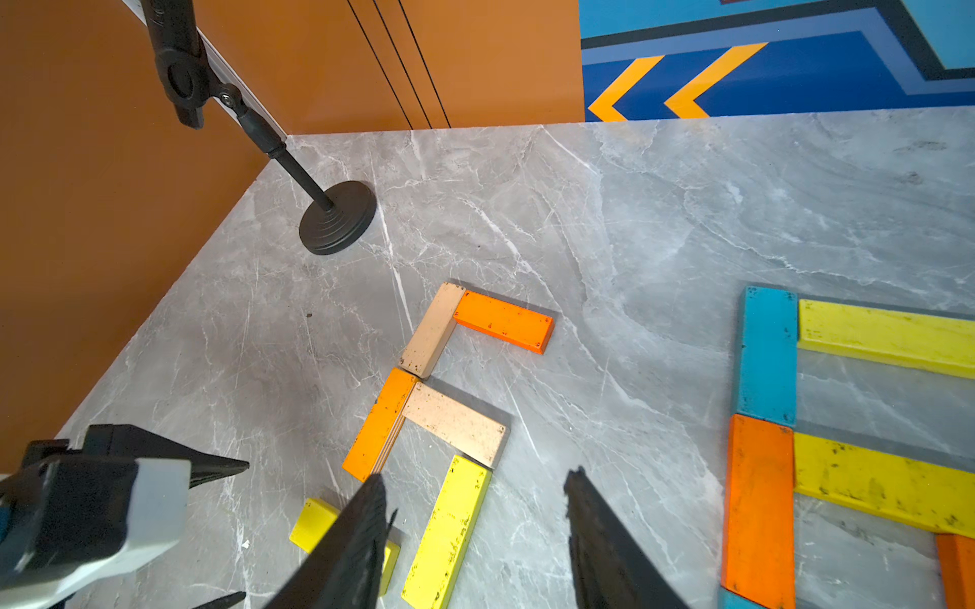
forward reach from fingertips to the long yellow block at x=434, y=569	0.07 m
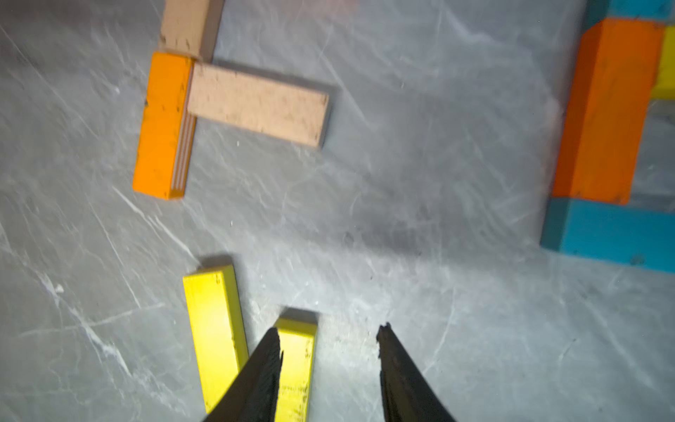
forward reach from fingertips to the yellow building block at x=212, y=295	0.05 m
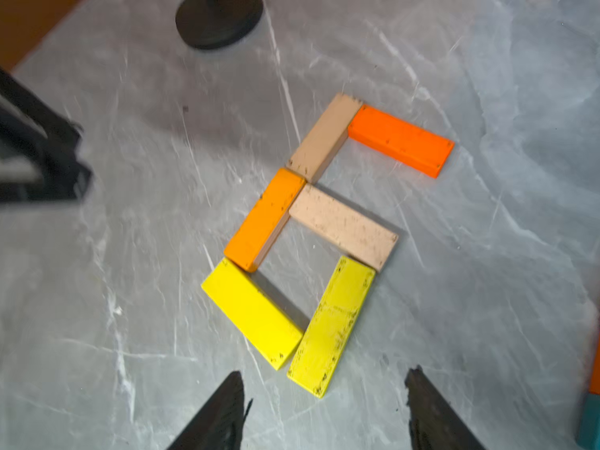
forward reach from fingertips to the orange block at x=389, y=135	0.18 m
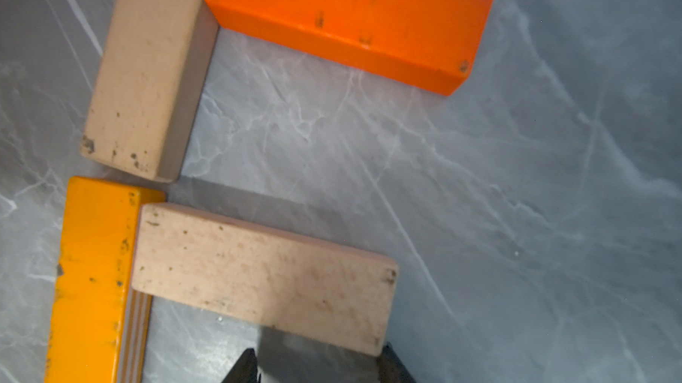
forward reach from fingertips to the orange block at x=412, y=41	0.03 m
